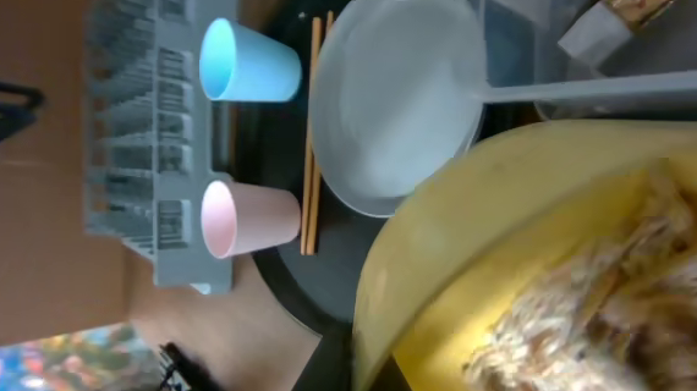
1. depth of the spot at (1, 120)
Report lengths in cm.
~38.5 cm
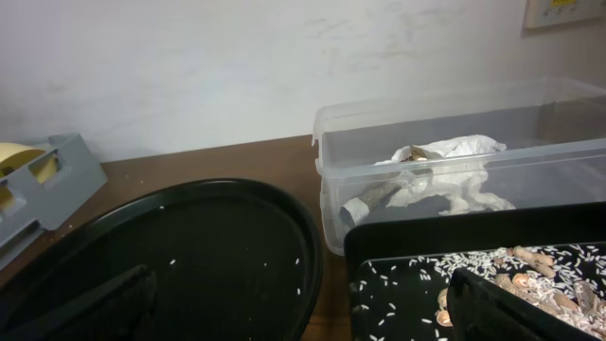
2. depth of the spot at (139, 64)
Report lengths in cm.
~57.8 cm
